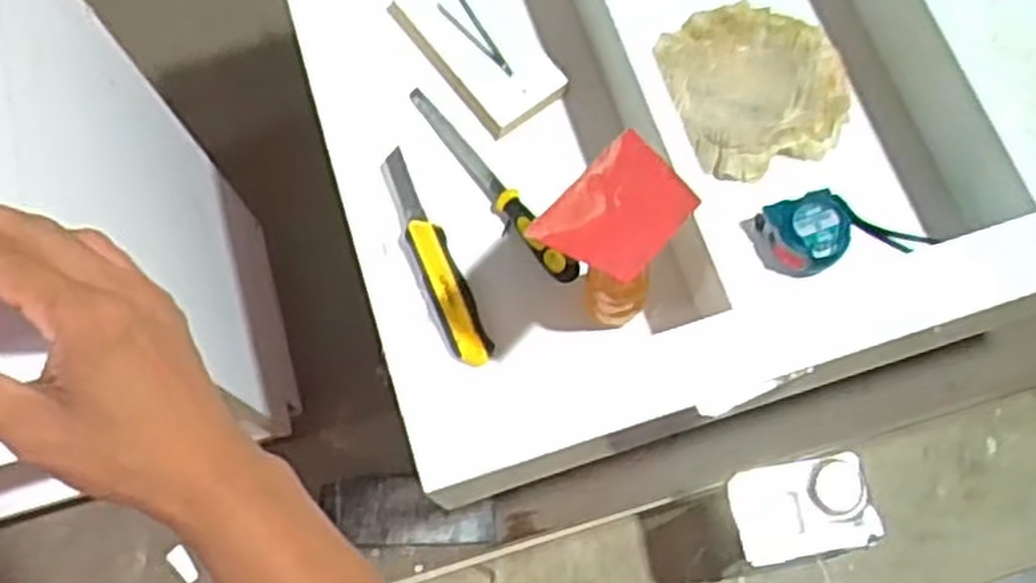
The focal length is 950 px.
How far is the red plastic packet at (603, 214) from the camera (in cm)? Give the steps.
Edge pixels: (634, 130), (528, 237)
True size across the line of sight ~ 10.9 cm
Size in pixels = sqrt((634 - 528)**2 + (237 - 130)**2) = 151 px
Distance = focal length * true size / size in pixels = 950 * 10.9 / 151 = 68.6 cm
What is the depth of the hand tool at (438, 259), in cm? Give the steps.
Edge pixels: (385, 159), (479, 366)
True size across the line of sight ~ 21.0 cm
Size in pixels = sqrt((479 - 385)**2 + (366 - 159)**2) = 227 px
Distance = focal length * true size / size in pixels = 950 * 21.0 / 227 = 87.9 cm
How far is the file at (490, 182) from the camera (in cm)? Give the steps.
Edge pixels: (410, 94), (571, 282)
True size across the line of sight ~ 23.5 cm
Size in pixels = sqrt((571 - 410)**2 + (282 - 94)**2) = 248 px
Distance = focal length * true size / size in pixels = 950 * 23.5 / 248 = 90.0 cm
